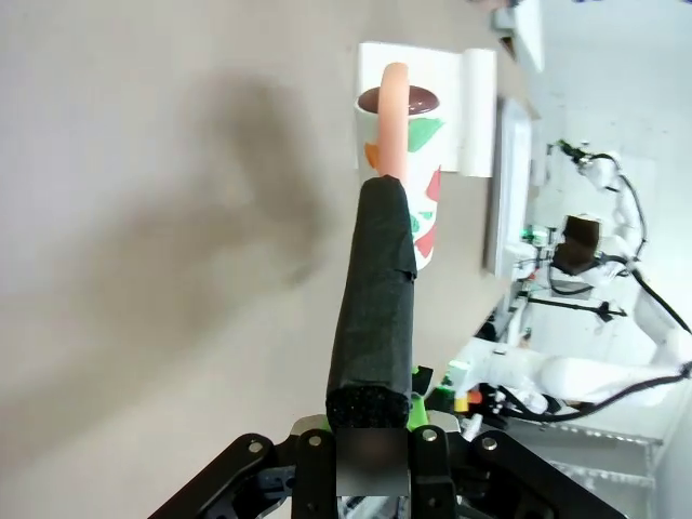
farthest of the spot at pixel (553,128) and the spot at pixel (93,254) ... the spot at pixel (553,128)
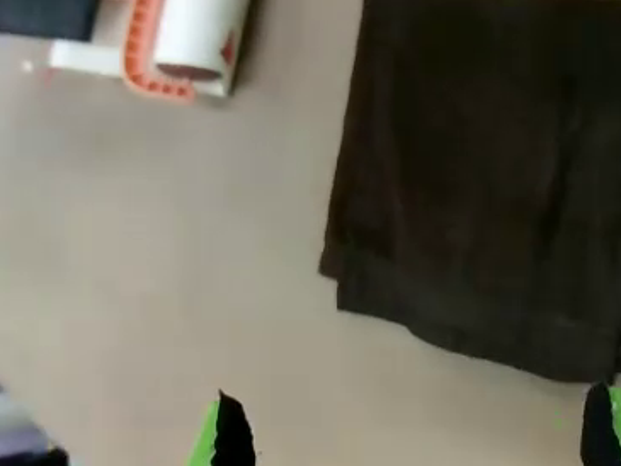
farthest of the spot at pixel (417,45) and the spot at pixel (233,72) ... the spot at pixel (233,72)
